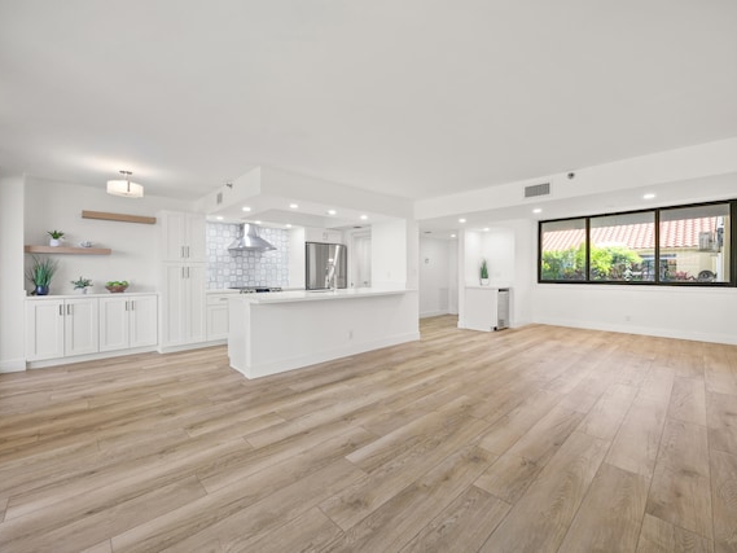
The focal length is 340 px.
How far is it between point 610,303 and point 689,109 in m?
5.14

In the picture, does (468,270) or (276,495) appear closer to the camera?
(276,495)

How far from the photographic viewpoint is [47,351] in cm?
437

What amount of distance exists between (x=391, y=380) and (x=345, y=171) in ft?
8.50

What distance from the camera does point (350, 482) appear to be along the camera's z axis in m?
1.95

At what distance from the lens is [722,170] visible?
3.40 meters

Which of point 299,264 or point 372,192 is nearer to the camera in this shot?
point 372,192

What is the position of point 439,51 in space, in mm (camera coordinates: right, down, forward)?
(420, -1337, 2016)

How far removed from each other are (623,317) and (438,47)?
7.00 metres

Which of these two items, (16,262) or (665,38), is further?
(16,262)

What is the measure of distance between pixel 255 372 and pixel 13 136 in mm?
3287

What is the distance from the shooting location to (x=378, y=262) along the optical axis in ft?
20.9

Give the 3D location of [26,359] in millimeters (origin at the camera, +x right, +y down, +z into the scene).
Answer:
(-4370, 1057, 4265)

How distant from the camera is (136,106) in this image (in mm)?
2630

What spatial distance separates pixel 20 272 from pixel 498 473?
577 centimetres

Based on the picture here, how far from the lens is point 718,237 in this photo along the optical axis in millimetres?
5916

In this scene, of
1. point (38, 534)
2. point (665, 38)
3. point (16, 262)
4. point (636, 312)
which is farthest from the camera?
point (636, 312)

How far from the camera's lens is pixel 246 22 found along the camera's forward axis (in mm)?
1774

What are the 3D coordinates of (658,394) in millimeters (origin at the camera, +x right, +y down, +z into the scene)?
(2867, 1166, 3398)

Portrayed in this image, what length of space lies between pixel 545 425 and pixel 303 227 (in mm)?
5737

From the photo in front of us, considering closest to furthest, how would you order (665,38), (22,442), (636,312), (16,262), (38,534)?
(38,534), (665,38), (22,442), (16,262), (636,312)

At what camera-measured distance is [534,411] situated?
297cm

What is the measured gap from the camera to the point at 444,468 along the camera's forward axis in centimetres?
211
